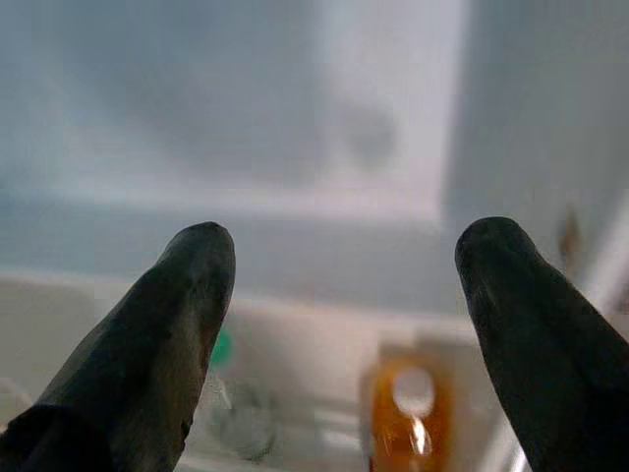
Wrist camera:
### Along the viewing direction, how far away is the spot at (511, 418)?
7.3 centimeters.

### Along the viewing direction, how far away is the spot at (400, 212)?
19.1 centimeters.

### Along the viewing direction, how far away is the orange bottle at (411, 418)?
27.5 centimeters.

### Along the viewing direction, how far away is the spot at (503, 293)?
7.6 centimeters.

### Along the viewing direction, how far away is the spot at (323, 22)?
14.7 centimeters.

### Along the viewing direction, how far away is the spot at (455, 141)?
17.4 centimeters.

